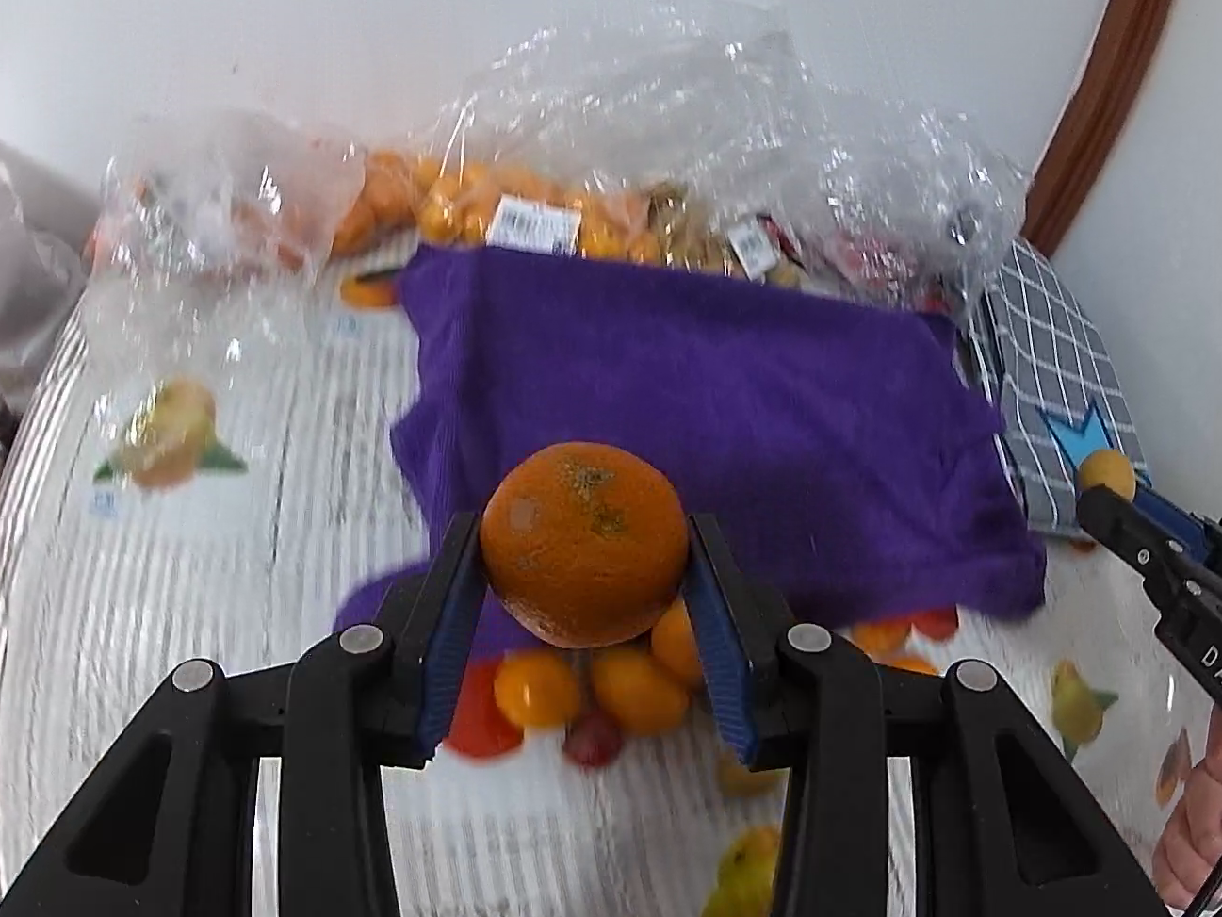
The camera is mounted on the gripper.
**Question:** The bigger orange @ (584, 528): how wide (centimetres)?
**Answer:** 3.9 cm.

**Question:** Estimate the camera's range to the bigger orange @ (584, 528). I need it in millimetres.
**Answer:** 100 mm.

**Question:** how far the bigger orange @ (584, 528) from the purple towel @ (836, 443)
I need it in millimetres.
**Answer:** 269 mm.

